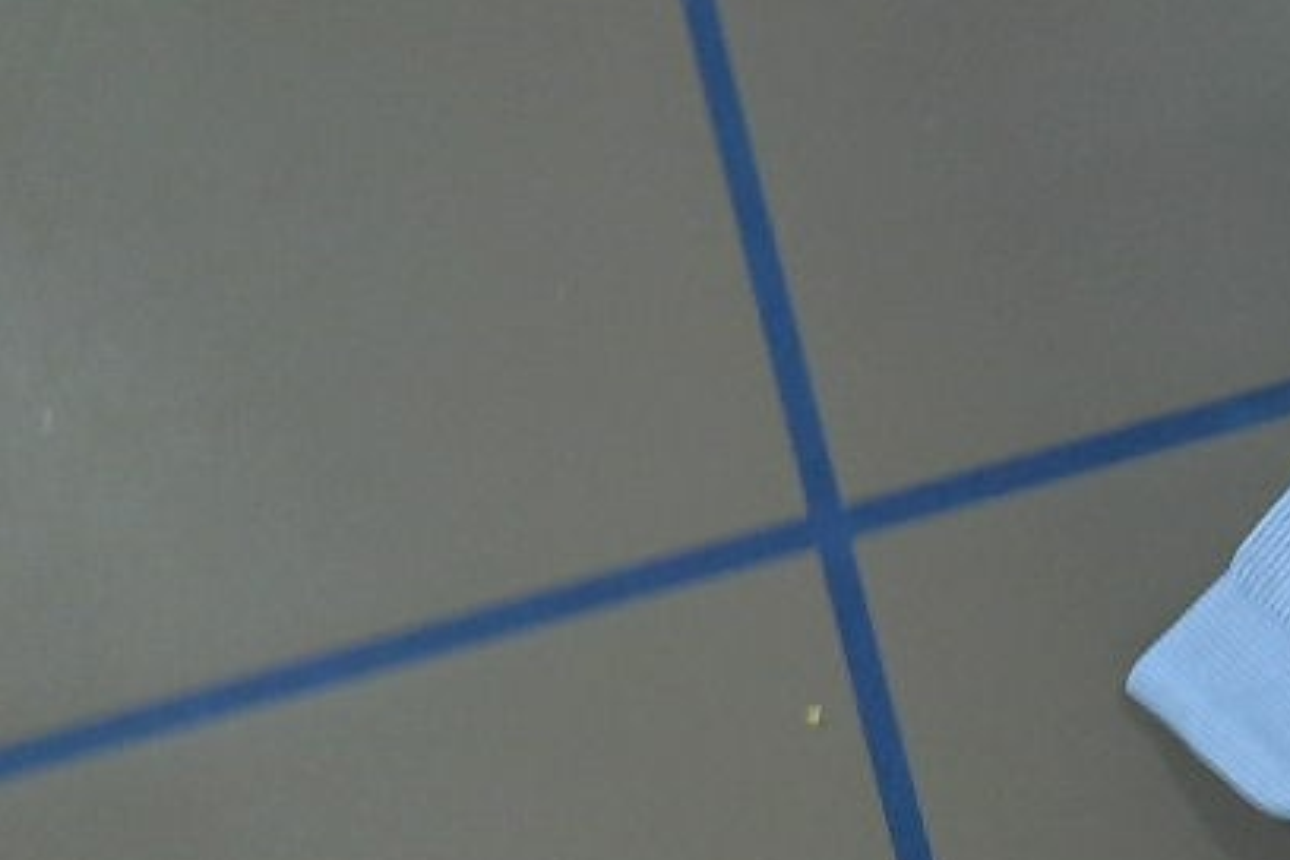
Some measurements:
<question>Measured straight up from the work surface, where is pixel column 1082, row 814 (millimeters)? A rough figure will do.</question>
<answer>Its height is 0 millimetres.</answer>
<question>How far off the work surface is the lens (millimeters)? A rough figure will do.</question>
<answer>It's 409 millimetres up.</answer>
